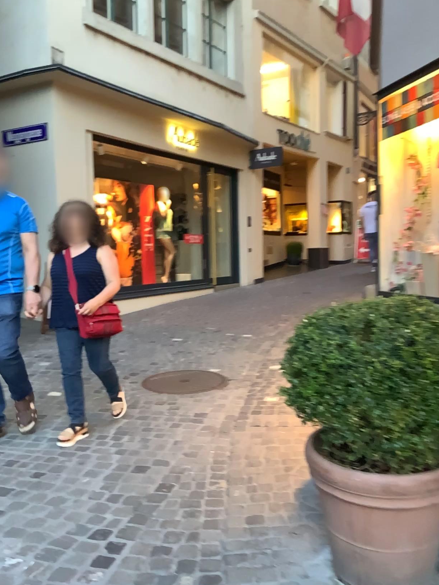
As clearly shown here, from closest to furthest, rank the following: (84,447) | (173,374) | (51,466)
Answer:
(51,466), (84,447), (173,374)

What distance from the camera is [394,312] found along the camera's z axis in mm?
2036

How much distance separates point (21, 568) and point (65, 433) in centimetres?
138

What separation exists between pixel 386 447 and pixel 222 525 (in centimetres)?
101

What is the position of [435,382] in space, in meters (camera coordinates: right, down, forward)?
(0.64, 0.27, 1.71)

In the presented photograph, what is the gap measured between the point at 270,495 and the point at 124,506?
0.68m

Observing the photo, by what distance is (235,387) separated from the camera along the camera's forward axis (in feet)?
15.2

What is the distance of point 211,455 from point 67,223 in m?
1.62

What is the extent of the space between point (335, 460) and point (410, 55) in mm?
1708

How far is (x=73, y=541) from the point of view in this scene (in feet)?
7.89

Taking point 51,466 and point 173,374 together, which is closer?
point 51,466

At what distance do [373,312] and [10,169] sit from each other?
247 centimetres

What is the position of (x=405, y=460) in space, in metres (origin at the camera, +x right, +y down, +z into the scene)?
(0.61, 0.55, 1.88)

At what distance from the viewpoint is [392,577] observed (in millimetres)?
1980

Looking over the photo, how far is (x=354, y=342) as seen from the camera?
1.86 metres

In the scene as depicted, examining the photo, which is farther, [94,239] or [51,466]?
[94,239]

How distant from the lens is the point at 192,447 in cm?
339

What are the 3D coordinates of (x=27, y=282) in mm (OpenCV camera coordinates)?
(-1161, -59, 3498)

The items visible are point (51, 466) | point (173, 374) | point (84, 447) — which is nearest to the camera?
point (51, 466)

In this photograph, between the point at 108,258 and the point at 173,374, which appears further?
the point at 173,374

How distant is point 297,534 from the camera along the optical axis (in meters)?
2.39

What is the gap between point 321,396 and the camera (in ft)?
6.02

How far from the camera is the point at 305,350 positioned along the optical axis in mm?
1962
